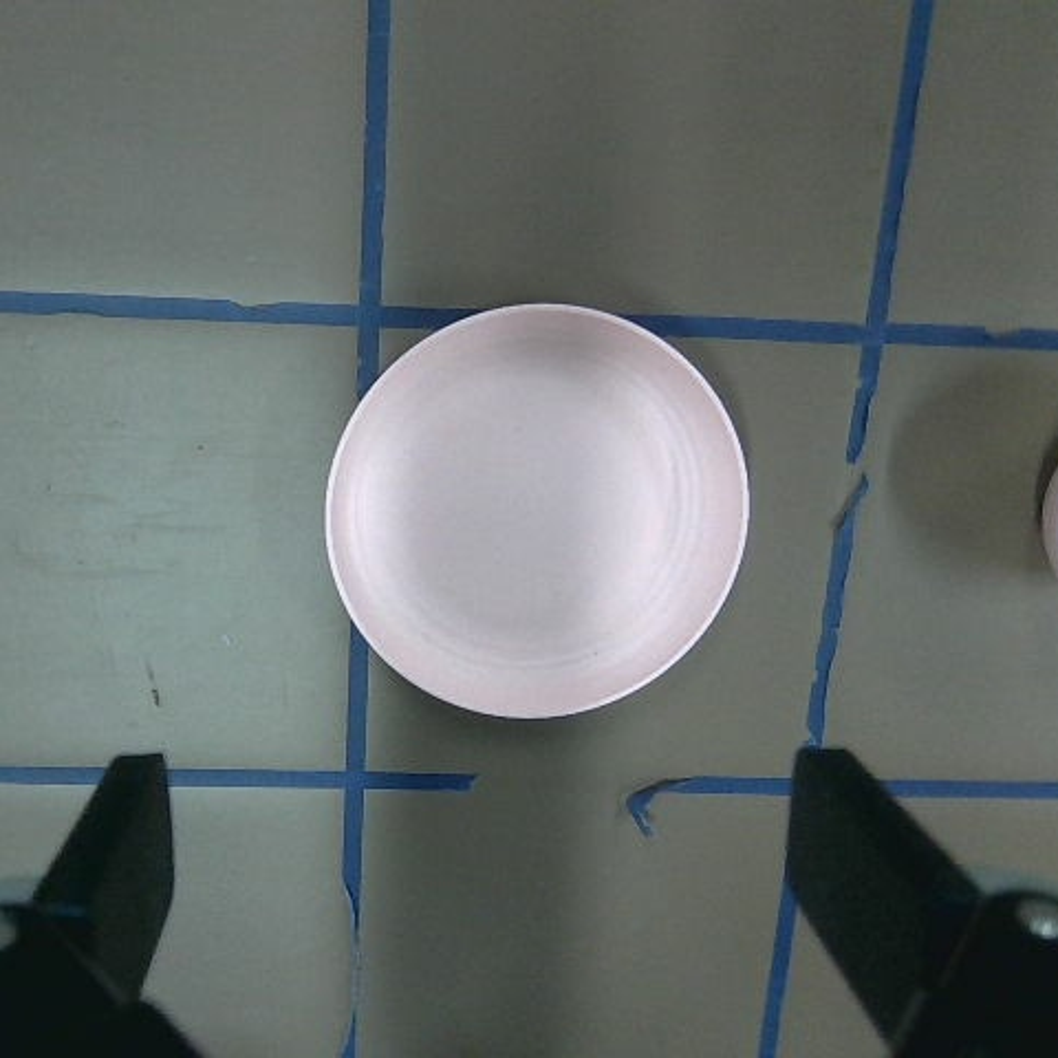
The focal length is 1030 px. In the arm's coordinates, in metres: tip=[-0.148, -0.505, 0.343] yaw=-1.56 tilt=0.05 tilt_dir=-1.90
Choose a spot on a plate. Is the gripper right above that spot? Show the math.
Plate: at (541, 479)
Where the gripper would land: (410, 452)
Gap right in the picture ≈ 0.062 m
Gap up in the picture ≈ -0.016 m
Picture right, in the arm's axes = (cos(yaw), sin(yaw)) = (cos(-1.56), sin(-1.56)) = (0.011, -1.000)
Picture up, in the arm's axes = (-sin(yaw), cos(yaw)) = (1.000, 0.011)
Move = gap right × picture right + gap up × picture up = 0.062 × (0.011, -1.000) + (-0.016) × (1.000, 0.011) = (-0.015, -0.062) m
Target = tip + move = (-0.148, -0.505) + (-0.015, -0.062) = (-0.163, -0.567) m
Distance to move = √((-0.015)² + (-0.062)²) = 0.064 m
Lined up (within 0.02 m)? 0.064 ≥ 0.02, so no
